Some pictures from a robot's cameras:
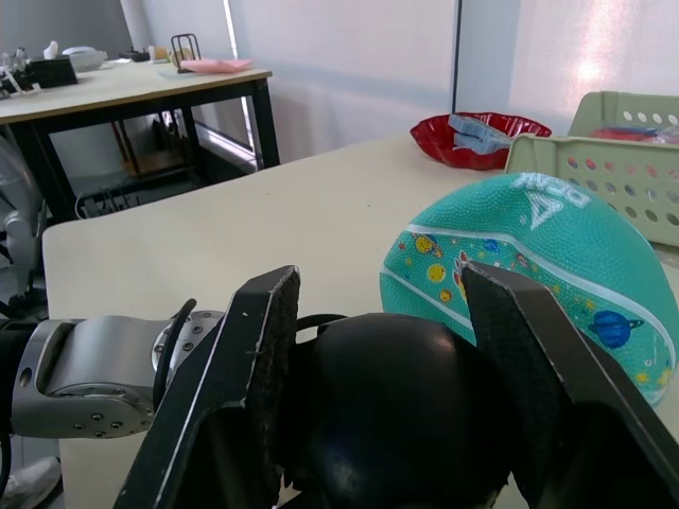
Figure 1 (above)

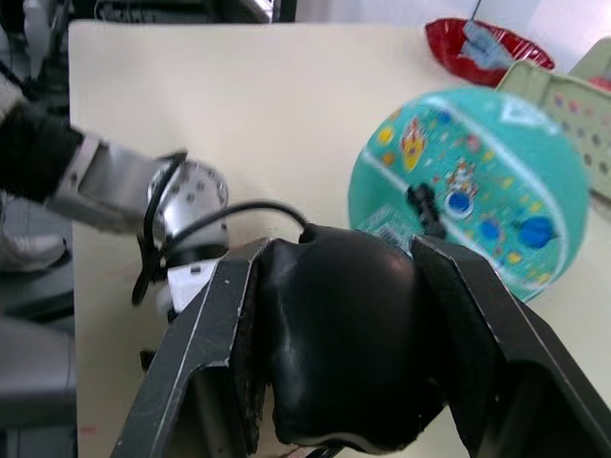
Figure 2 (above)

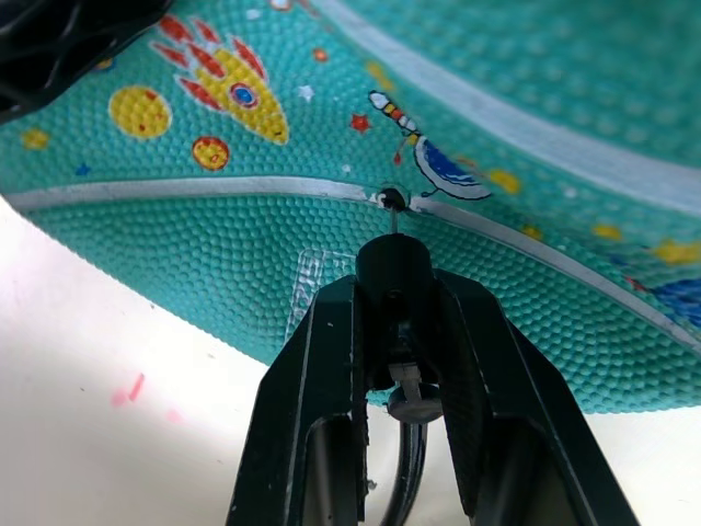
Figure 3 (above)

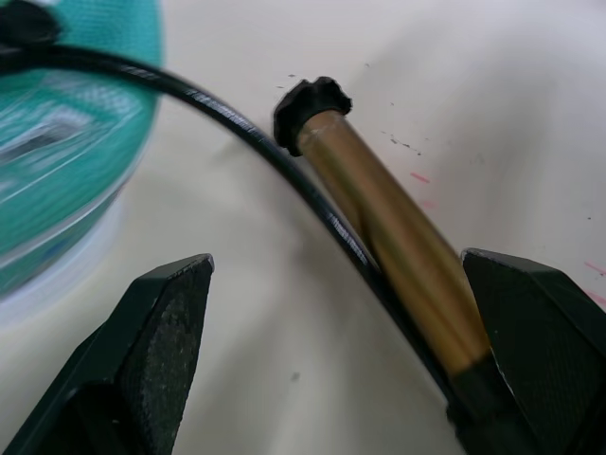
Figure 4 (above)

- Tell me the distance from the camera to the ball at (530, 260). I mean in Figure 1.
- 242 mm
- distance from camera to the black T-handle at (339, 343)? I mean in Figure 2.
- 67 mm
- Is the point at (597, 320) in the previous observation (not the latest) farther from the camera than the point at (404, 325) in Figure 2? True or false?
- true
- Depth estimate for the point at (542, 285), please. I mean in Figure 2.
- 237 mm
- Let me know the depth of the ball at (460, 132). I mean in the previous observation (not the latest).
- 67 mm
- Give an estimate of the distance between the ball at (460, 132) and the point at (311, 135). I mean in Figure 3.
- 39 mm
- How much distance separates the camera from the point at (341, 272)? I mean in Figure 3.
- 110 mm
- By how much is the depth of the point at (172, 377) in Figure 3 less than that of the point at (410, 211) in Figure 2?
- 76 mm
